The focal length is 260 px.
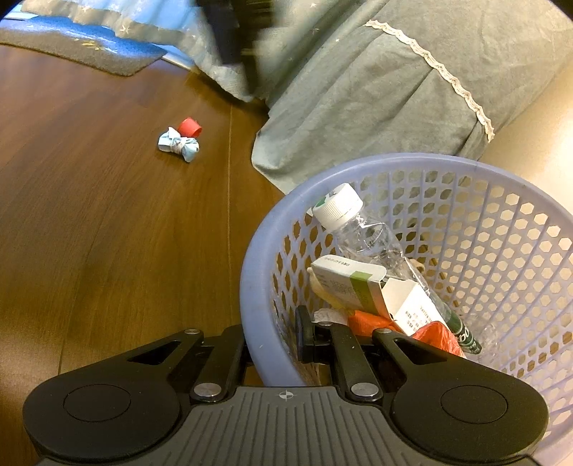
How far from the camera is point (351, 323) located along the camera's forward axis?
0.122m

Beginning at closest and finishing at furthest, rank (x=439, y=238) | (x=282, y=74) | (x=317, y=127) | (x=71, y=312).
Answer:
(x=71, y=312) < (x=439, y=238) < (x=317, y=127) < (x=282, y=74)

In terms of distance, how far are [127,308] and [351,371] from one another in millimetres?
184

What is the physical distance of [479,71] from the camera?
287 mm

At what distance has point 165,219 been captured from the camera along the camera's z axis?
0.261 meters

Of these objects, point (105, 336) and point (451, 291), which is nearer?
point (105, 336)

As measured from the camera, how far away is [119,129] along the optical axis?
0.293 m

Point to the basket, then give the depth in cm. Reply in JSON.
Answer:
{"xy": [250, 272], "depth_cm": 11.7}

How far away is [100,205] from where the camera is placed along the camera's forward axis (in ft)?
0.704

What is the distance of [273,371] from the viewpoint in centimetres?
8.1

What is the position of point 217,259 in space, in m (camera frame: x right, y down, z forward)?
(-0.071, 0.012, 0.276)

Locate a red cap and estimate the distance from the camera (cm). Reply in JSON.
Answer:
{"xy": [189, 126], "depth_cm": 36.2}

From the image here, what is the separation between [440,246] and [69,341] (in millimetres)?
305

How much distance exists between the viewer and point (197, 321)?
8.50 inches

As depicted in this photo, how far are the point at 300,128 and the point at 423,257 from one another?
32.1cm

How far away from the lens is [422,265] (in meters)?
0.220

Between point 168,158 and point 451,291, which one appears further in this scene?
point 168,158

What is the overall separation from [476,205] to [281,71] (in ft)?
2.112

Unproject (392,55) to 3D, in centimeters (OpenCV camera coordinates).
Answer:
(18.4, -32.8, 34.0)
